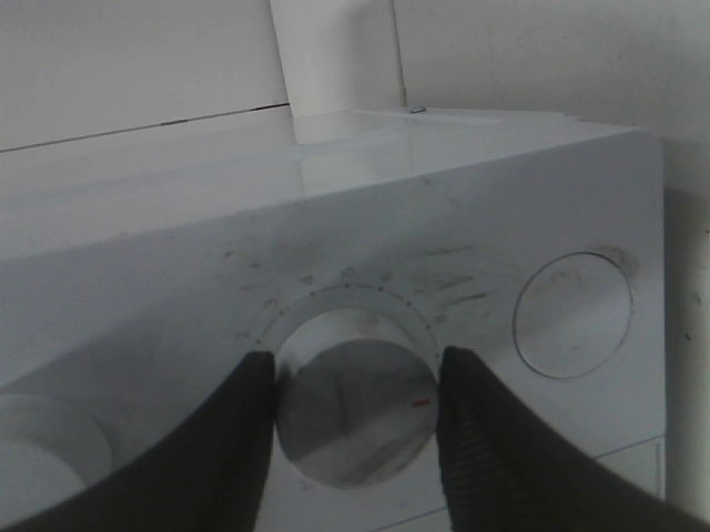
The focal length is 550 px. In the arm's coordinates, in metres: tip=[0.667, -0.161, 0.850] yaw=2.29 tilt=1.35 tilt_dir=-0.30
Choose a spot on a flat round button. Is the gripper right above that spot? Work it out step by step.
Flat round button: at (571, 316)
Spot straight below the gripper: (355, 388)
Gap right in the image ≈ -0.011 m (measured parallel to the ground, though from here the point appears right of the landing spot)
Gap up in the image ≈ -0.014 m (measured parallel to the ground, though from here the point appears above the landing spot)
Image right, in the arm's axes = (cos(yaw), sin(yaw)) = (cos(2.29), sin(2.29)) = (-0.659, 0.752)
Image up, in the arm's axes = (-sin(yaw), cos(yaw)) = (-0.752, -0.659)
Move = gap right × image right + gap up × image up = -0.011 × (-0.659, 0.752) + (-0.014) × (-0.752, -0.659) = (0.018, 0.001) m
New position = tip + move = (0.667, -0.161) + (0.018, 0.001) = (0.685, -0.160) m
Distance to move = √(0.018² + 0.001²) = 0.018 m
Lined up (within 0.02 m)? 0.018 < 0.02, so yes
